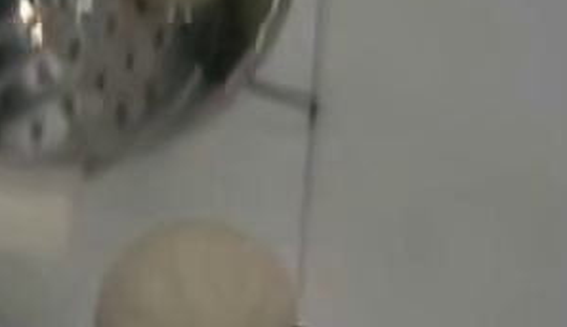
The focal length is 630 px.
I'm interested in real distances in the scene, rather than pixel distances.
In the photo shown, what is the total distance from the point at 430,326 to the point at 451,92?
0.264m

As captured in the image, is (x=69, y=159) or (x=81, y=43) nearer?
(x=69, y=159)

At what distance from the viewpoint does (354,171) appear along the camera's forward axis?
26.33 inches

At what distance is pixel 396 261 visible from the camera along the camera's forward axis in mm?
688

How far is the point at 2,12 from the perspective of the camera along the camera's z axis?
1.080 ft

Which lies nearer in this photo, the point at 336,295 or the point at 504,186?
the point at 336,295

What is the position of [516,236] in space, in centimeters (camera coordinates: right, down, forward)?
(27.2, 8.9, 80.7)

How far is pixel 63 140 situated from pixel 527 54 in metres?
0.676

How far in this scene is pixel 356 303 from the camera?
650 millimetres

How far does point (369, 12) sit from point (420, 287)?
299 millimetres

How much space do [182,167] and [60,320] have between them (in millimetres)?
169

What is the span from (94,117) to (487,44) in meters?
0.589

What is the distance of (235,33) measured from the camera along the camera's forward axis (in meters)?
0.376

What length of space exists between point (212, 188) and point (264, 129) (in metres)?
0.082

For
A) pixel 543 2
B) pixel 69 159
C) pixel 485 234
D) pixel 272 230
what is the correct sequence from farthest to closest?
pixel 543 2 > pixel 485 234 > pixel 272 230 > pixel 69 159

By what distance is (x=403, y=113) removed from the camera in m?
0.720

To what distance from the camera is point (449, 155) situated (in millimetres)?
755

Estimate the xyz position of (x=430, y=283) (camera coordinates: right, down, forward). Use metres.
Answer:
(0.155, 0.132, 0.714)

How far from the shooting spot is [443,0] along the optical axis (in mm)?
770

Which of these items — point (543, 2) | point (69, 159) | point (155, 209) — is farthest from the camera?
point (543, 2)

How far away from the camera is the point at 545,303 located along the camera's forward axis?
2.706ft

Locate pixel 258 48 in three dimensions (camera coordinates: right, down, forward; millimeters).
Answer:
(-15, -62, 348)
